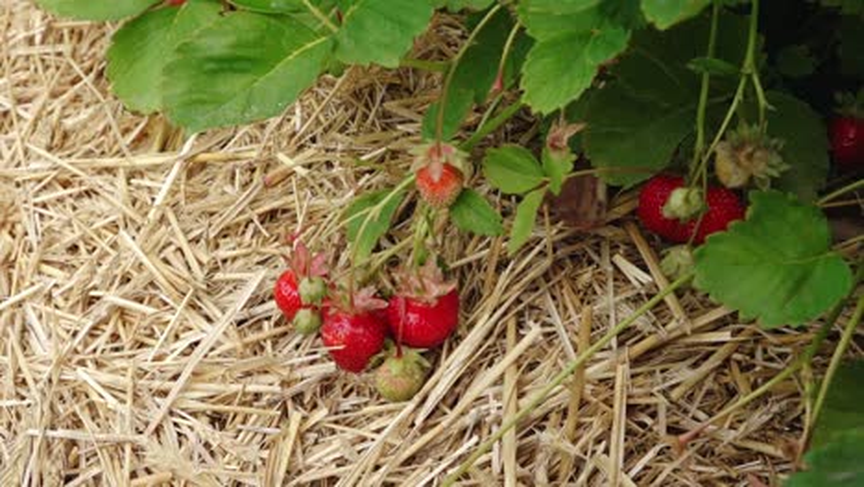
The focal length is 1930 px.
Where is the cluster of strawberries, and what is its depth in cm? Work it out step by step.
Location: (372, 320)
Edge pixels: (274, 290), (442, 342)
Size in the image = sqrt((442 - 274)^2 + (342 - 290)^2) = 176 px
True size: about 6.7 cm
Depth = focal length * true size / size in the image = 1930 * 6.7 / 176 = 73.5 cm
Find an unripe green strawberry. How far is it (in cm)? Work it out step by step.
Location: (401, 375)
Edge pixels: (381, 393), (421, 356)
Size in the image = sqrt((421 - 381)^2 + (393 - 356)^2) = 54 px
True size: about 2.1 cm
Depth = focal length * true size / size in the image = 1930 * 2.1 / 54 = 75.1 cm
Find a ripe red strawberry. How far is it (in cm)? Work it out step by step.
Location: (678, 227)
Edge pixels: (639, 205), (743, 216)
Size in the image = sqrt((743 - 639)^2 + (216 - 205)^2) = 105 px
True size: about 3.9 cm
Depth = focal length * true size / size in the image = 1930 * 3.9 / 105 = 71.7 cm
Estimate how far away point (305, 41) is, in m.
0.69
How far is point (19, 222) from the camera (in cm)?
85.1
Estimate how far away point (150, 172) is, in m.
0.85
